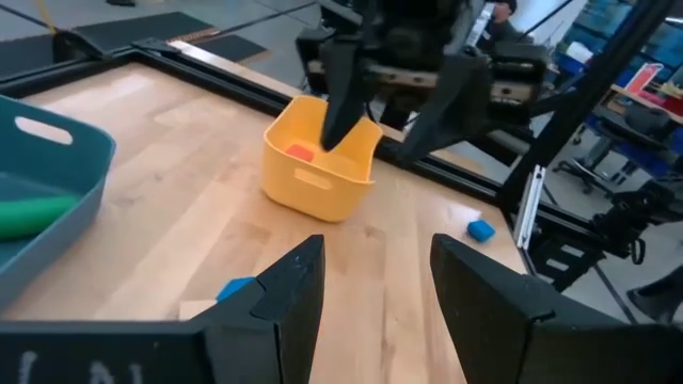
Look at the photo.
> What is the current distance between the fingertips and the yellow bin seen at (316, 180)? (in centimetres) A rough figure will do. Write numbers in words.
twenty-nine centimetres
